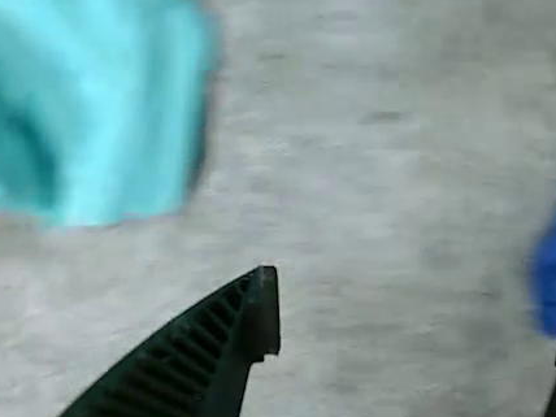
* **the turquoise cloth shirt at x=30, y=51 z-depth (centimetres):** 16.0
* **the surface at x=457, y=56 depth (from camera) (centimetres):** 17.3
* **depth to the surface at x=539, y=156 (centimetres):** 18.7
* **closer: the surface at x=374, y=318 or the surface at x=291, y=51:** surface at x=291, y=51
